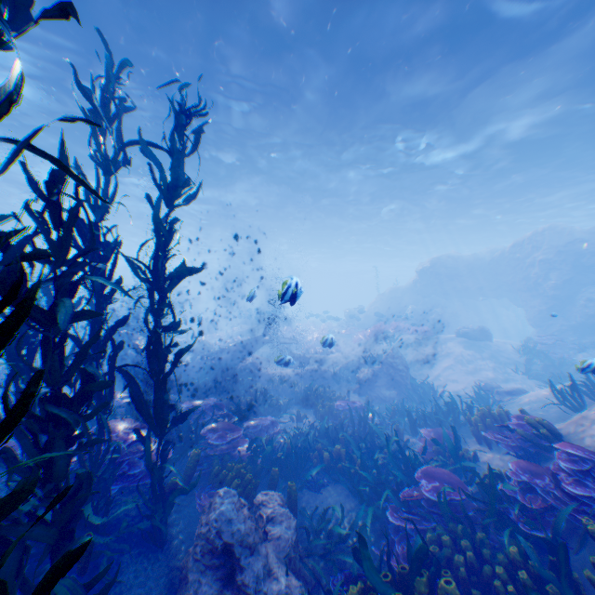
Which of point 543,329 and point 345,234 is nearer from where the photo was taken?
point 543,329

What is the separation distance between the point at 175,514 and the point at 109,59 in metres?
7.47

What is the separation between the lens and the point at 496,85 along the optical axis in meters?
11.4

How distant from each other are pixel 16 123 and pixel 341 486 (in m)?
20.1

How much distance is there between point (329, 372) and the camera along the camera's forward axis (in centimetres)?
1661

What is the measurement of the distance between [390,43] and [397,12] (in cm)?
101

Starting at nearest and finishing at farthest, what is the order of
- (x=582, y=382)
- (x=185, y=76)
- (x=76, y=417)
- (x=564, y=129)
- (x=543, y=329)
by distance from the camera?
(x=76, y=417) → (x=582, y=382) → (x=185, y=76) → (x=564, y=129) → (x=543, y=329)

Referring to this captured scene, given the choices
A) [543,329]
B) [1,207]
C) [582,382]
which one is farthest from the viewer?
[1,207]

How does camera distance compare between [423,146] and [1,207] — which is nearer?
[423,146]

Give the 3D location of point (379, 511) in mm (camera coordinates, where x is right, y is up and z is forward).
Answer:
(1570, -4088, 5676)

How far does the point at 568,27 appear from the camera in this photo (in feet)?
29.5

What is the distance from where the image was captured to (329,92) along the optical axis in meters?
11.8

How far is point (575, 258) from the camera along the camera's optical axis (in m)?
19.7

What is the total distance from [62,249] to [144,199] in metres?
24.6

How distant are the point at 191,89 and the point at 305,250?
114 ft

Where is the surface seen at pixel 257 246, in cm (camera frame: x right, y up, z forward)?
(-587, 735, 4316)

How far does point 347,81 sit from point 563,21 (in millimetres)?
6475

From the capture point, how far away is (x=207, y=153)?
16578mm

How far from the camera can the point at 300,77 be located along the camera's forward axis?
11008mm

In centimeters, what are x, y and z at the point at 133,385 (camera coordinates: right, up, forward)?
(-237, -127, 429)

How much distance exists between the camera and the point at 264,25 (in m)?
8.95

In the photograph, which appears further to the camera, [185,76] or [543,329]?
[543,329]

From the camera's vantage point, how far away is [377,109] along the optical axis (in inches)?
503
